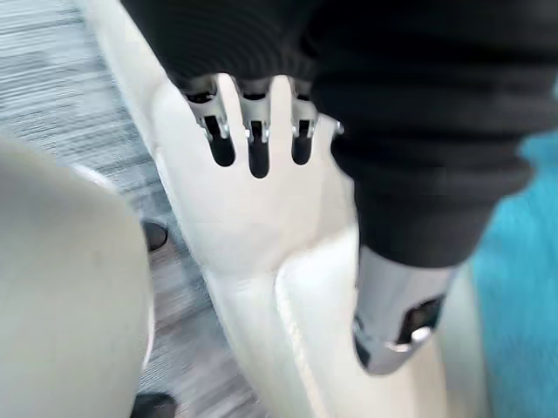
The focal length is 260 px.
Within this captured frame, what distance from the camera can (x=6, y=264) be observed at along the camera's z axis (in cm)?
13.0

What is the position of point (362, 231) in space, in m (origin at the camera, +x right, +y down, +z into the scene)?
(0.020, 0.004, 0.069)

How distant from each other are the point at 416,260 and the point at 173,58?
0.08 m

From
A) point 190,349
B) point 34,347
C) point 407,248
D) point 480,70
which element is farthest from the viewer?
point 190,349

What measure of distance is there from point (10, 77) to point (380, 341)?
0.81m

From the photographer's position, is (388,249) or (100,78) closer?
(388,249)

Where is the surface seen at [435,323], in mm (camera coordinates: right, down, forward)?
(40, 29, 72)

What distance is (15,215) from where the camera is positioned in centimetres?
14.1

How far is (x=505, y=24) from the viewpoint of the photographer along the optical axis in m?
0.04

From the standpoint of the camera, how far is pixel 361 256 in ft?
0.24

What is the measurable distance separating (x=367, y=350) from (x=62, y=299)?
16.6cm

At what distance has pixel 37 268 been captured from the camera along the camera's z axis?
142 millimetres

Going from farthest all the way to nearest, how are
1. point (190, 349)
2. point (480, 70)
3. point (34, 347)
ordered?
point (190, 349) → point (34, 347) → point (480, 70)

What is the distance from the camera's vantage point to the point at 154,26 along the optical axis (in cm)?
6.3

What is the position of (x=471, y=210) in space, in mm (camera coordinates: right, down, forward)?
(38, -1, 54)

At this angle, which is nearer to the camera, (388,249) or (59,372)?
(388,249)

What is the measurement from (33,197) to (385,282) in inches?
7.69

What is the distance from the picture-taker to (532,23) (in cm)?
3.6

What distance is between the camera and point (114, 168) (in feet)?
1.91

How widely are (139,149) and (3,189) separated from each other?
0.52m

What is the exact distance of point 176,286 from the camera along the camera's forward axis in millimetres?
589

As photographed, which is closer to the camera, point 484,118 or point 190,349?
point 484,118

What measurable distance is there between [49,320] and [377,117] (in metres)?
0.19
